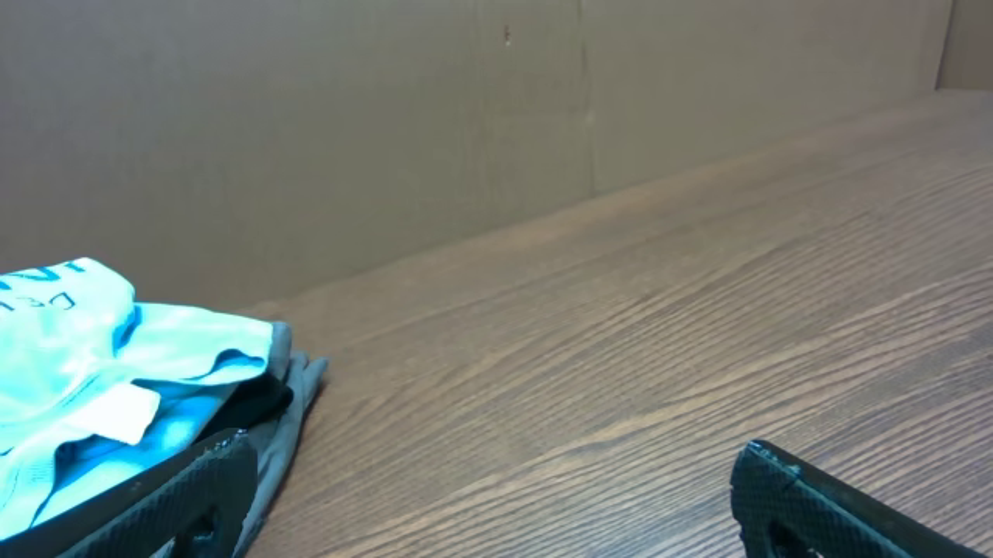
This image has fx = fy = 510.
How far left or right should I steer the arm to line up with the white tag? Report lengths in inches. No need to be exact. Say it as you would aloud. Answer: Left by eight inches
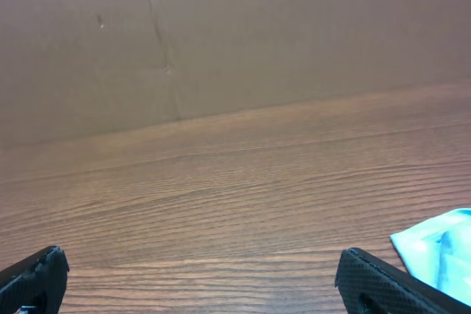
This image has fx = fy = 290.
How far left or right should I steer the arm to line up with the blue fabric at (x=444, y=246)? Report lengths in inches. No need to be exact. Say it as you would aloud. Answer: Right by eight inches
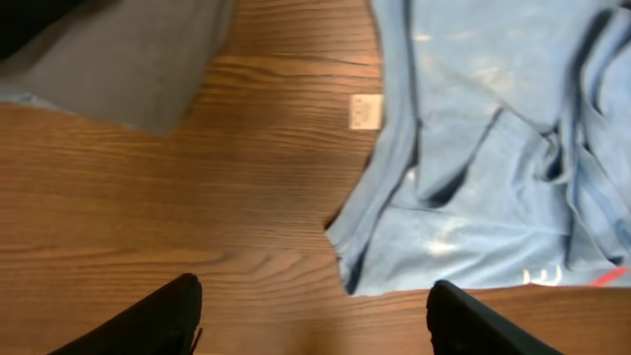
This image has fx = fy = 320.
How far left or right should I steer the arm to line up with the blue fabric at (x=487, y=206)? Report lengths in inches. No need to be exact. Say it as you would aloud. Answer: Right by five inches
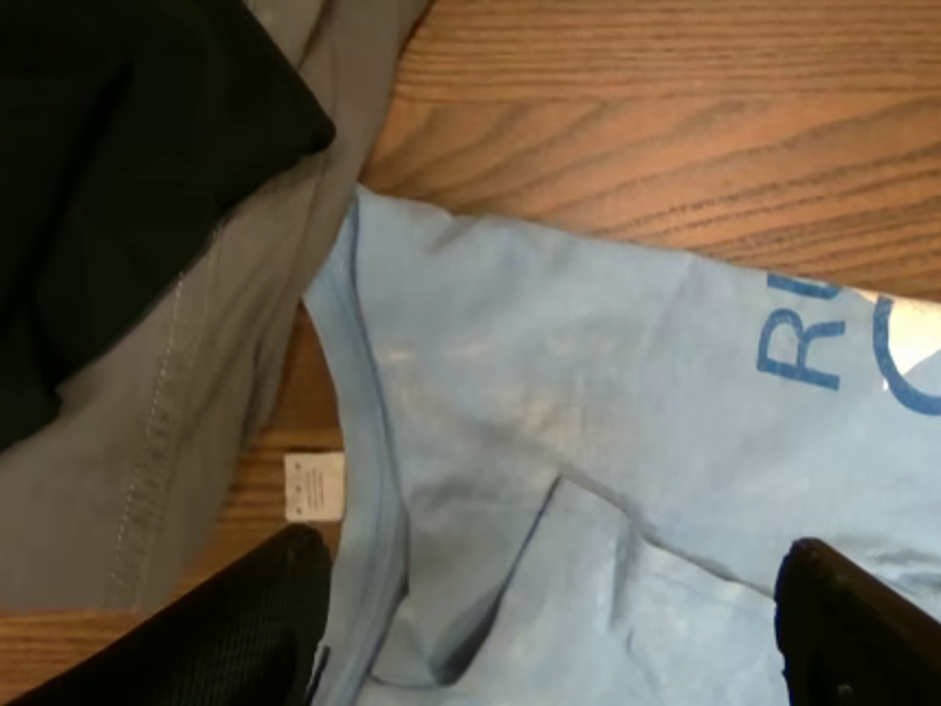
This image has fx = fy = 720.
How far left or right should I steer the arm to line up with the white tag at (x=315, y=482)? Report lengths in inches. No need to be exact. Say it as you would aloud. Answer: Left by four inches
